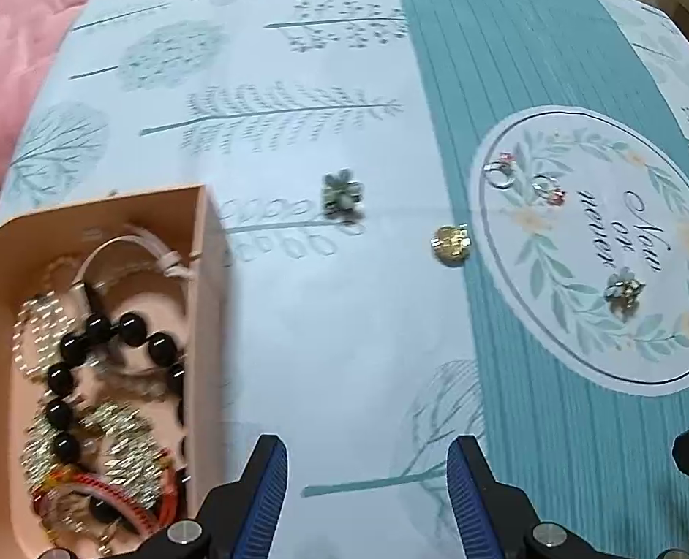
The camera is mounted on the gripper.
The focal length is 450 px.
- What is the distance between the tablecloth at (335, 352) and the pink tray at (209, 307), measured point to point? Reply in plain English.
- approx 6.1 centimeters
- What is the distance between point (373, 432) and the dark sparkly brooch at (623, 289), measured point to point? Reply in plain English.
- approx 15.6 centimeters
- What is the distance between point (174, 341) and point (510, 390), measured point to point? Reply in plain English.
- approx 15.5 centimeters
- What is the distance between point (579, 78) and point (206, 16), measured point to point? Reply in plain English.
- approx 30.0 centimeters
- What is the distance between point (317, 386) and point (491, 252), measured point to point? Reply in plain English.
- approx 11.4 centimeters
- Tell me the distance from the viewpoint to the dark sparkly brooch at (623, 289). Reply in plain English.
- Somewhere near 21.3 centimeters.
